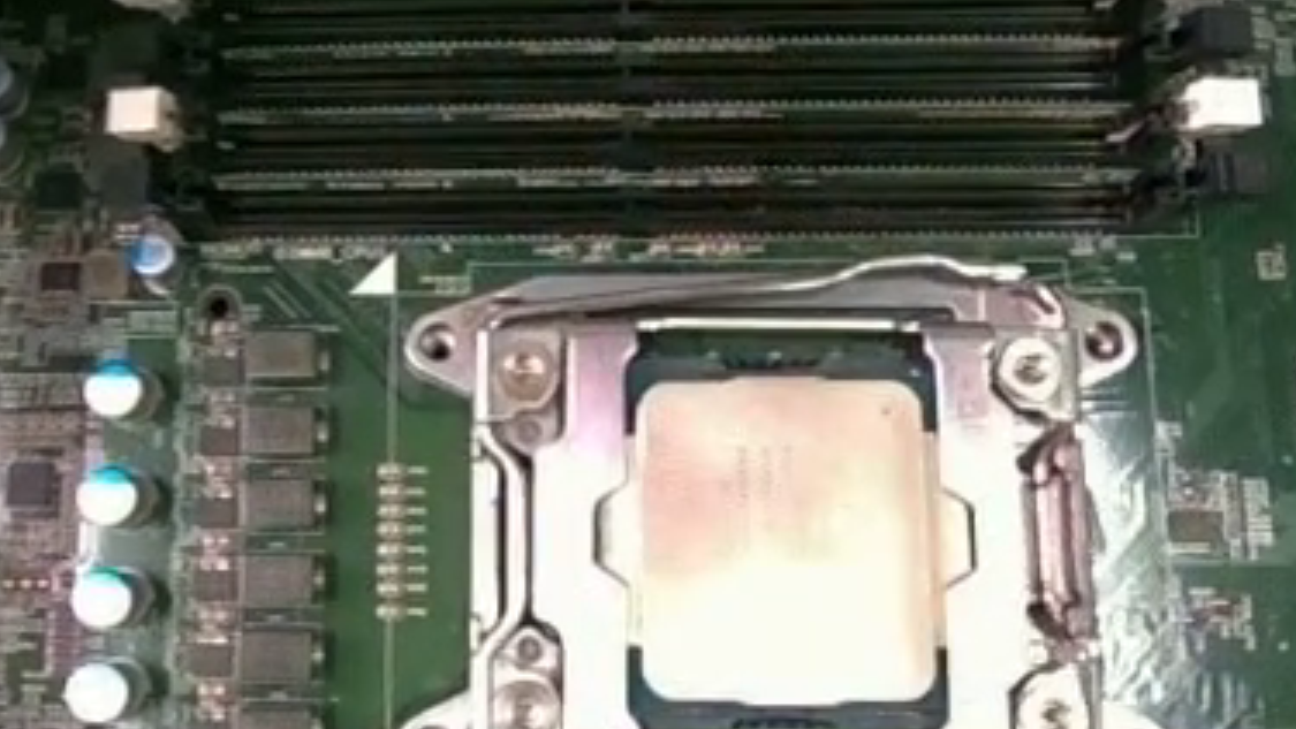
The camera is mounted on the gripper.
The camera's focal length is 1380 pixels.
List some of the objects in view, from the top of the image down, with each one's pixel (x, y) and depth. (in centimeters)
- black memory slot: [623, 143]; 19.8 cm
- black memory slot: [872, 202]; 19.6 cm
- silver cylindrical capacitor: [153, 253]; 19.3 cm
- silver cylindrical capacitor: [112, 392]; 19.0 cm
- silver cylindrical capacitor: [112, 495]; 18.7 cm
- silver cylindrical capacitor: [105, 599]; 18.5 cm
- silver cylindrical capacitor: [98, 692]; 18.2 cm

